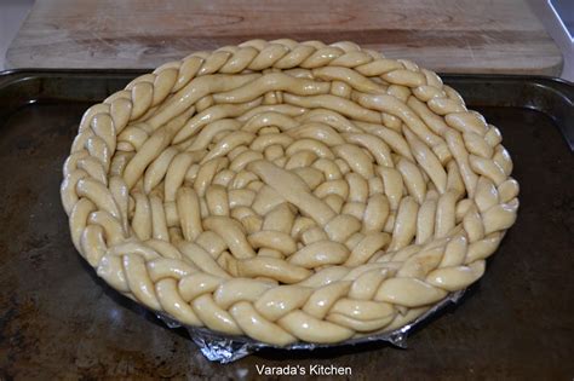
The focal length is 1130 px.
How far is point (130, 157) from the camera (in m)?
0.826
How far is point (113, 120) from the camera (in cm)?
81.6
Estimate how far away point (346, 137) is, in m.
0.871
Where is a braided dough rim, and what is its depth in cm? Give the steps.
Position in the image: (311, 298)
Opposite edges: (61, 192), (515, 200)
Apparent size = sqrt((515 - 61)^2 + (200 - 192)^2) = 454 px
True size ≈ 30.0 cm
Depth = focal length * true size / apparent size = 1130 * 30.0 / 454 = 74.7 cm
